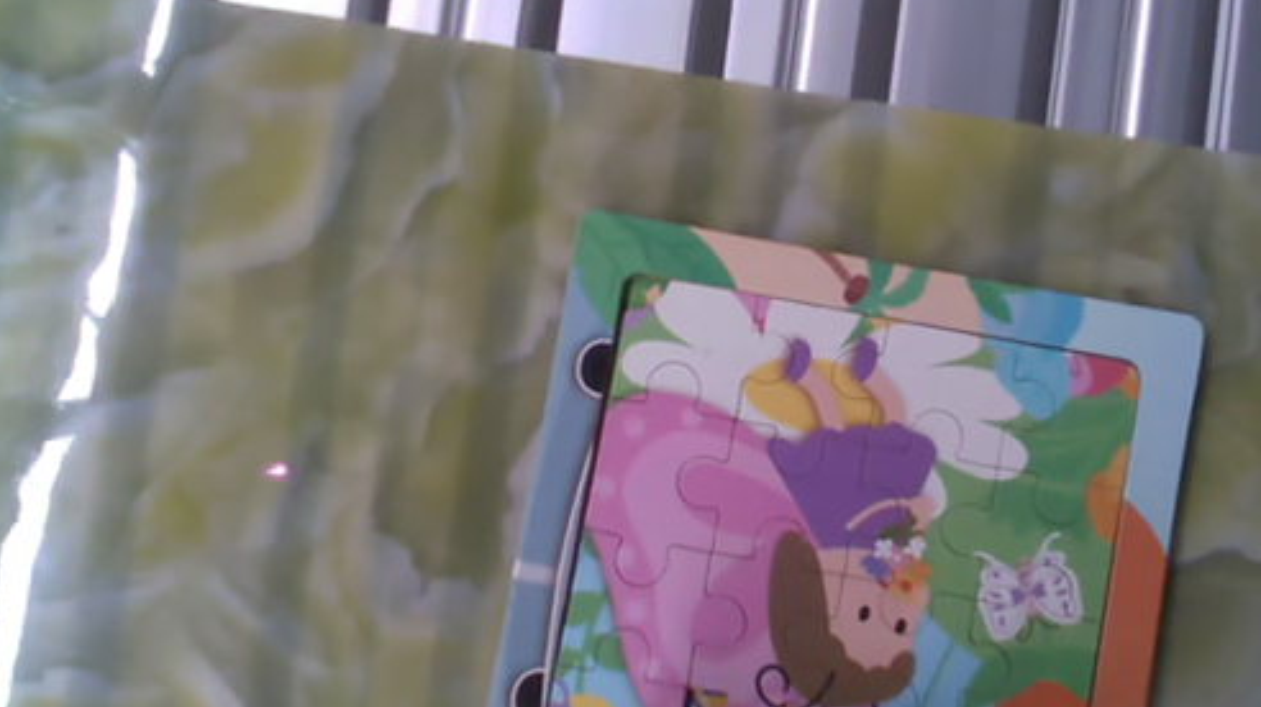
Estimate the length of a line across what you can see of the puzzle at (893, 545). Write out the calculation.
Real size ~ 14.7 cm
Opposite edges: (538, 489), (1160, 588)
Apparent size = sqrt((1160 - 538)**2 + (588 - 489)**2) = 630 px
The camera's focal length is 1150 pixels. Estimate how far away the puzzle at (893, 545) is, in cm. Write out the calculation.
Distance from the camera = focal length * real size / apparent size = 1150 * 14.7 / 630 = 26.8 cm
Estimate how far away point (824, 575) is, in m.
0.267
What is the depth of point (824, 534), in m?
0.267
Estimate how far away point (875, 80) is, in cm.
28.1
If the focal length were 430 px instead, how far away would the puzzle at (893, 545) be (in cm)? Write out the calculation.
Distance from the camera = focal length * real size / apparent size = 430 * 14.7 / 630 = 10.0 cm
